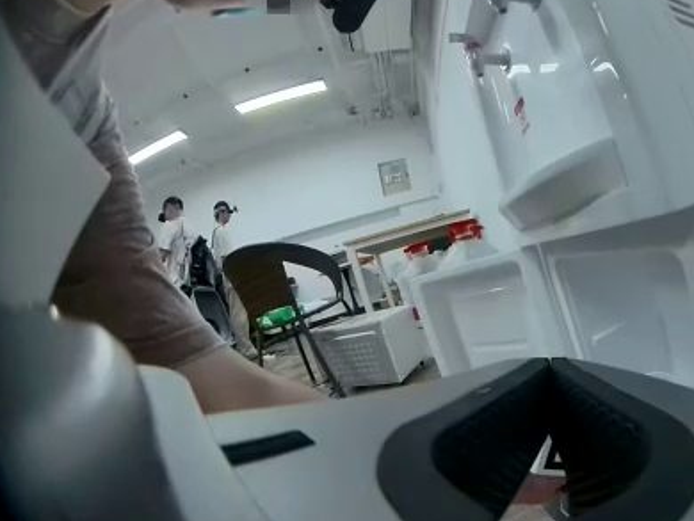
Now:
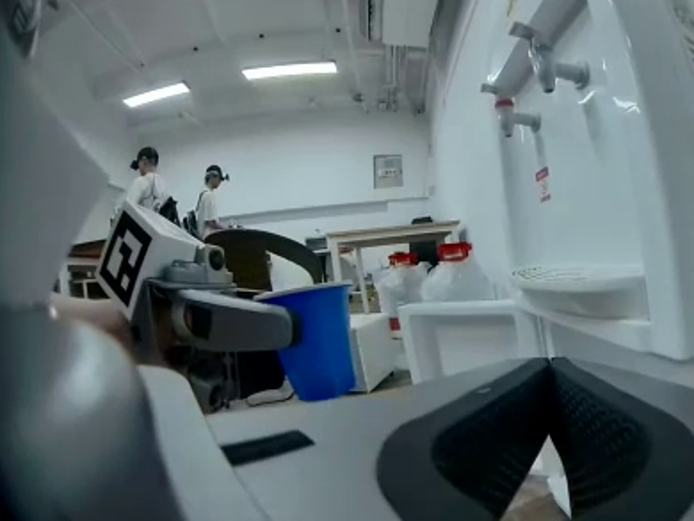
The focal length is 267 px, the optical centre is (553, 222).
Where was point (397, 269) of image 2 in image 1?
[413, 260]
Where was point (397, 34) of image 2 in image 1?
[379, 40]
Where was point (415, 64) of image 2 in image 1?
[402, 67]
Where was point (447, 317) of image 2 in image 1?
[455, 279]
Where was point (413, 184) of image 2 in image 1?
[421, 185]
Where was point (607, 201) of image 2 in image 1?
[576, 98]
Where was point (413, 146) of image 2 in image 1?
[415, 148]
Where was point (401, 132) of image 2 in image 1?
[400, 136]
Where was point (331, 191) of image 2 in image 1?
[343, 205]
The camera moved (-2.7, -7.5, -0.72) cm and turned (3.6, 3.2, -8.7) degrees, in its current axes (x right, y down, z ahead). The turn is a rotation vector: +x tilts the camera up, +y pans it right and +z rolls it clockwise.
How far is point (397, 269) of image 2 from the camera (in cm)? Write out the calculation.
Same point in image 1: (413, 260)
Lens distortion: too large to triangulate
Depth by eye ≈ 113.9 cm
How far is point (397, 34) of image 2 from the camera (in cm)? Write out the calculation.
Same point in image 1: (379, 40)
Lens distortion: too large to triangulate
Depth by eye ≈ 231.8 cm
